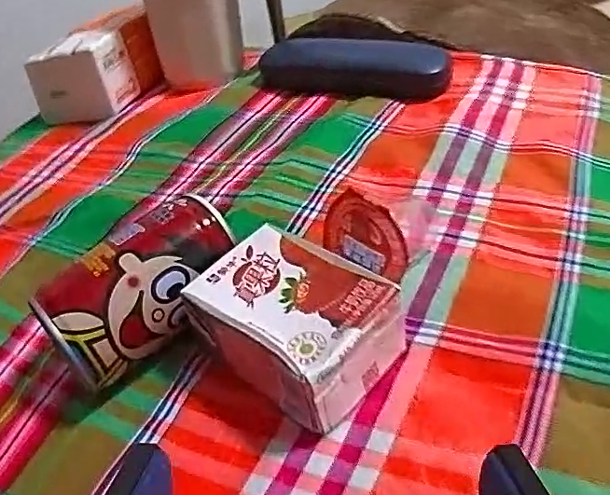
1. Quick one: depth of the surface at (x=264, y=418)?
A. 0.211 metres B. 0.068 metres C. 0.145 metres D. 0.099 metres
A
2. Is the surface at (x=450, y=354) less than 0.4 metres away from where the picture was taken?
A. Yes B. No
A
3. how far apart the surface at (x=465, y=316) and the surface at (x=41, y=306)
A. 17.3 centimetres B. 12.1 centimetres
A
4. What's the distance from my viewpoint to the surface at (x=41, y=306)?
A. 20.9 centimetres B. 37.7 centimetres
A
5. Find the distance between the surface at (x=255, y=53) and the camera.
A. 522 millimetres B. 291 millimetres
A
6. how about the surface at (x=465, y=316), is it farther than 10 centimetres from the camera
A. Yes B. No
A
